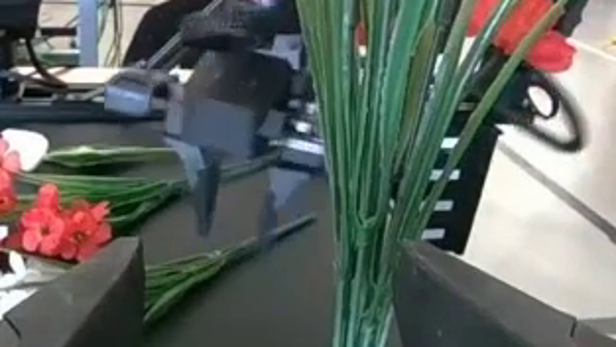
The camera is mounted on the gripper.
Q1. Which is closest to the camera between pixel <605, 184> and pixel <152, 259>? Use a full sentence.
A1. Weighing pixel <605, 184> against pixel <152, 259> for camera distance, the nearer is pixel <152, 259>.

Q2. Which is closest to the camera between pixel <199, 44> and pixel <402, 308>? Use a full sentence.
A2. Weighing pixel <199, 44> against pixel <402, 308> for camera distance, the nearer is pixel <402, 308>.

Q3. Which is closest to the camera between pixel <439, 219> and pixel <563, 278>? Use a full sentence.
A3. Weighing pixel <439, 219> against pixel <563, 278> for camera distance, the nearer is pixel <439, 219>.

